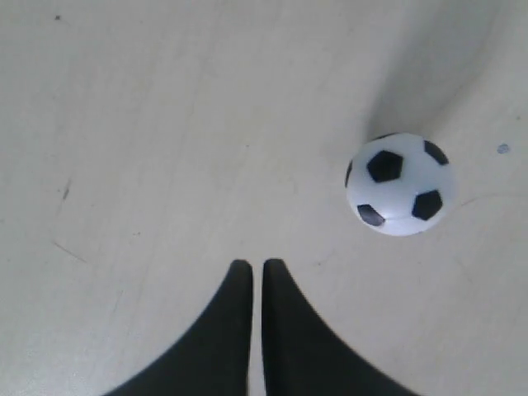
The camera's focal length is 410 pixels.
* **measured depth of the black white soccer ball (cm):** 12.8
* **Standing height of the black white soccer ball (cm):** 3.4
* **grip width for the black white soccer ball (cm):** 3.4
